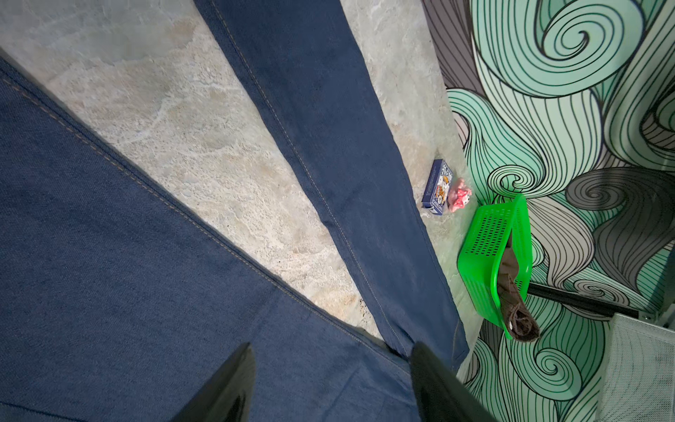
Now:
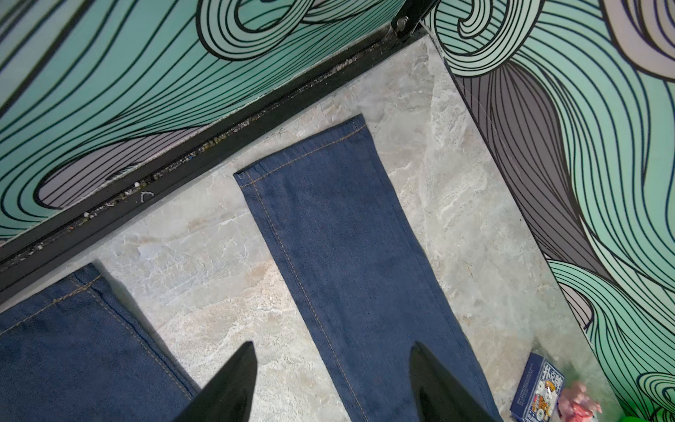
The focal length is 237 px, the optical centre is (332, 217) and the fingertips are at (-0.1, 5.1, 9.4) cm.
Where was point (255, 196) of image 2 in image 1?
out of view
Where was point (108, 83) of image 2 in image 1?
out of view
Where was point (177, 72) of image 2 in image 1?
out of view
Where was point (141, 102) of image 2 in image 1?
out of view
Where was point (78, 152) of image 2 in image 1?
out of view
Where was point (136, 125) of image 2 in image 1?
out of view
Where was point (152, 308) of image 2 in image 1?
[22, 48]
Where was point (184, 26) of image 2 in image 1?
out of view
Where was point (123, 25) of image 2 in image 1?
out of view
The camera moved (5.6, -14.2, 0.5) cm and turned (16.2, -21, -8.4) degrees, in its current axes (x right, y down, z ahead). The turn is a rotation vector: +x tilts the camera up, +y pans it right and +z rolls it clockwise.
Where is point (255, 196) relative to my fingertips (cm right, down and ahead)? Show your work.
Match in image 1: out of view, so can't triangulate
Depth by eye ~ 24.5 cm
Right of the camera ~ -7.9 cm
Down from the camera ~ -2.0 cm
Offset = (right, down, depth) - fingertips = (-7.9, -2.0, 24.5) - (-0.1, 5.1, 9.4) = (-7.8, -7.1, 15.1) cm
Would closing now pinch that exact spot? no
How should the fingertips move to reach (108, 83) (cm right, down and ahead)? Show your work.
Match in image 1: out of view, so can't triangulate
Depth by eye ~ 15.4 cm
Right of the camera ~ -14.6 cm
Down from the camera ~ -8.1 cm
Offset = (right, down, depth) - fingertips = (-14.6, -8.1, 15.4) - (-0.1, 5.1, 9.4) = (-14.5, -13.2, 6.0) cm
Would closing now pinch that exact spot? no
